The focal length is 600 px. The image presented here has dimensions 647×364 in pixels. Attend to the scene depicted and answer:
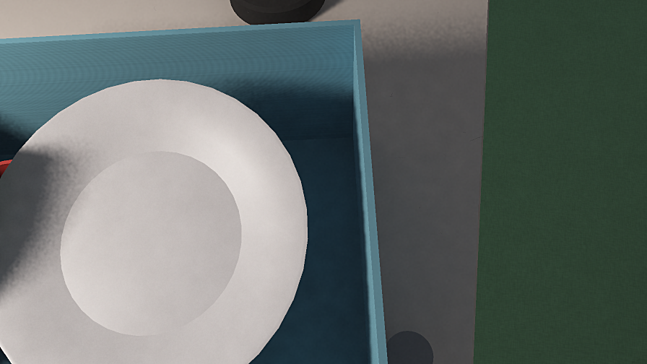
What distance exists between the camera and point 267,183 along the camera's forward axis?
0.436 m

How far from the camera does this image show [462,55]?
653 mm

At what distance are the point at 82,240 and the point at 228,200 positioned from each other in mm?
114

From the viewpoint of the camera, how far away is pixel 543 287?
4.548ft

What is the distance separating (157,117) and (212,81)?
7.4 centimetres

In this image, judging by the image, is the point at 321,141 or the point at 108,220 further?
the point at 321,141

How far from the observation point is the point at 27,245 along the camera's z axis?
1.458ft

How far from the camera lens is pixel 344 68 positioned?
0.509 meters

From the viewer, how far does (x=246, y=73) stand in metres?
0.509

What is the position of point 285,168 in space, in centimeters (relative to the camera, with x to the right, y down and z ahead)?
(-2.7, -1.0, 43.0)

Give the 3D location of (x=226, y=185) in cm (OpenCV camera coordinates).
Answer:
(-7.3, 0.2, 45.0)

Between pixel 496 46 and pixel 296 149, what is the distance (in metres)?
1.263

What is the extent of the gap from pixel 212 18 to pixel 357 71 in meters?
0.313

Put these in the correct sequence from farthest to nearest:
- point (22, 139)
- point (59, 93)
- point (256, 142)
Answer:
point (22, 139), point (59, 93), point (256, 142)

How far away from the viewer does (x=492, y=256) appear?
1.426 metres

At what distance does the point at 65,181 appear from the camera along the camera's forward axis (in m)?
0.459

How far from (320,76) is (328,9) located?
20.5cm

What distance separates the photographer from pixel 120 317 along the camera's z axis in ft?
1.411

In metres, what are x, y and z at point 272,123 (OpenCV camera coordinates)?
(-0.049, -0.057, 0.580)

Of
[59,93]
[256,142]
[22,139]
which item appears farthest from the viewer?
[22,139]

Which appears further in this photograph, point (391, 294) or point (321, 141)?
point (321, 141)

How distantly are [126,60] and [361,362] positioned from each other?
12.50 inches
